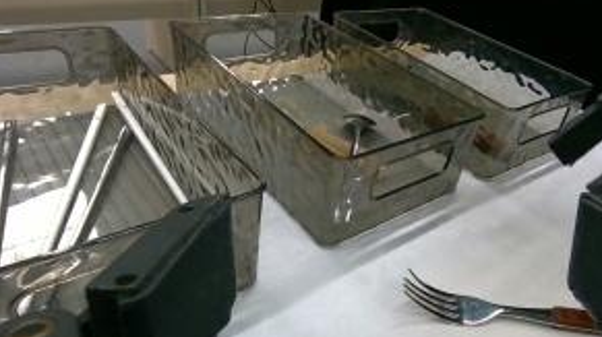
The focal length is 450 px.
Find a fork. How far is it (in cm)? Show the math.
Pixel: (478, 309)
Edge pixels: (403, 290), (597, 334)
Apparent size = √((597 − 403)² + (334 − 290)²) = 199 px
Physical size ≈ 13.0 cm
Distance = focal length × physical size ÷ apparent size = 450 × 13.0 ÷ 199 = 29.4 cm
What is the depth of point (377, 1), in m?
1.188
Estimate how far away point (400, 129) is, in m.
0.436
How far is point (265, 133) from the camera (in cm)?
32.7
